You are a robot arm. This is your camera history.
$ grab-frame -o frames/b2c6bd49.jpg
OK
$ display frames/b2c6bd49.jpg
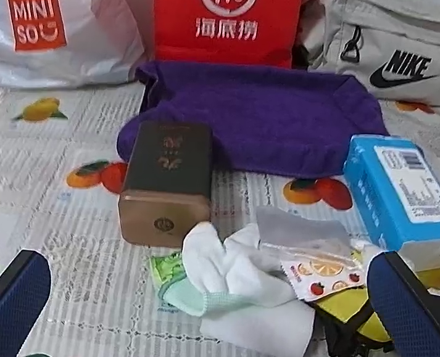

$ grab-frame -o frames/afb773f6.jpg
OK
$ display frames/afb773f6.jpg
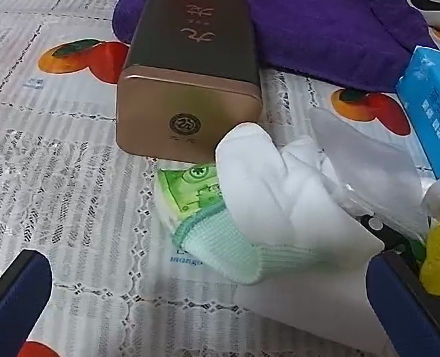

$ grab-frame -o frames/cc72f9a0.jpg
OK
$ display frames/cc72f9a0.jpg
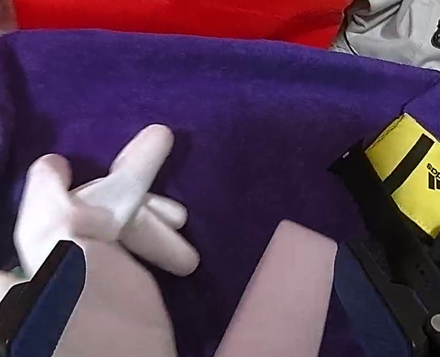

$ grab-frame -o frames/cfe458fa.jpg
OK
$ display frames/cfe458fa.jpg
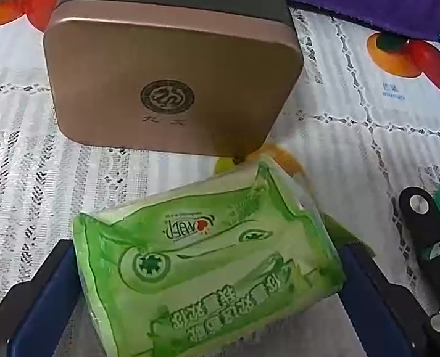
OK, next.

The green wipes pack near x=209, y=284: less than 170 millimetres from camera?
Yep

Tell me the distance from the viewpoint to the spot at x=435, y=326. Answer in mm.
About 71 millimetres

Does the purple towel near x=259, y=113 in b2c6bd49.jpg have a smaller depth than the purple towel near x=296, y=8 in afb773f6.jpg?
Nope

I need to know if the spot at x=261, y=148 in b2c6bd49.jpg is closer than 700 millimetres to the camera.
Yep

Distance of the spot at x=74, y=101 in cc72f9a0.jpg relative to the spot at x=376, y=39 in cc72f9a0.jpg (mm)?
About 238 millimetres

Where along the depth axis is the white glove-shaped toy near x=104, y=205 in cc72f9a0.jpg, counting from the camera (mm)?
About 149 millimetres

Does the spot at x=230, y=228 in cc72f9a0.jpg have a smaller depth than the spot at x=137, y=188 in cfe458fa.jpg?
Nope

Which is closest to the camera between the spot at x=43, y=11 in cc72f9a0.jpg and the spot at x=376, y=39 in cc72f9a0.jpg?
The spot at x=43, y=11 in cc72f9a0.jpg

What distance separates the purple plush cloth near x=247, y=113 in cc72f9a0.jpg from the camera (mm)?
About 240 millimetres

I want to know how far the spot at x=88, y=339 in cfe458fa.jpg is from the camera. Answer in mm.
About 108 millimetres

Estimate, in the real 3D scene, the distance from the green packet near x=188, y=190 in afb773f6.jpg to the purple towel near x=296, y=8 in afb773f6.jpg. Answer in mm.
About 305 millimetres

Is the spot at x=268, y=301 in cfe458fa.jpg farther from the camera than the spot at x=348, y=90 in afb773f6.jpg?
Nope

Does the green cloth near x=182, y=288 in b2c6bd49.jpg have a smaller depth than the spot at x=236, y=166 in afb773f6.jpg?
Nope

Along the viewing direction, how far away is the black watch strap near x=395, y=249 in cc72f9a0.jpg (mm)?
About 211 millimetres

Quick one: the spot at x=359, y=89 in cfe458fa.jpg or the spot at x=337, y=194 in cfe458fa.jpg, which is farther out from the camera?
The spot at x=359, y=89 in cfe458fa.jpg

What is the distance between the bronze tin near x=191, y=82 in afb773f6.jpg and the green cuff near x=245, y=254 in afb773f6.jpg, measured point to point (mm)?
About 92 millimetres

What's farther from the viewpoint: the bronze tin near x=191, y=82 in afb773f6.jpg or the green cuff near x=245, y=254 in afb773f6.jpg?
The bronze tin

